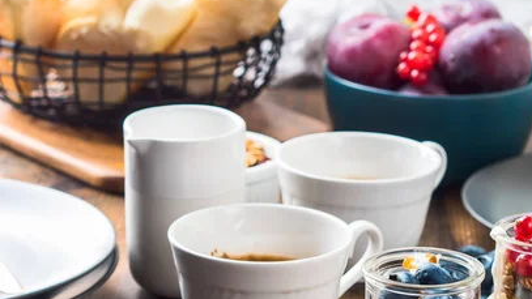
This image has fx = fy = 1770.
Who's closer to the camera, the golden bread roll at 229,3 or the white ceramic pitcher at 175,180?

The closer one is the white ceramic pitcher.

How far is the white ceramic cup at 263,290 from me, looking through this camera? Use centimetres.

It's 87.2cm away.

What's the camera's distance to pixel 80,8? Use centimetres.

Depth: 118.2cm.

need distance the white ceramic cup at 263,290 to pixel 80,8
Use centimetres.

Approximately 37.6cm.

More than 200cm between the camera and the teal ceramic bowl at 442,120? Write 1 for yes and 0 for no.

0

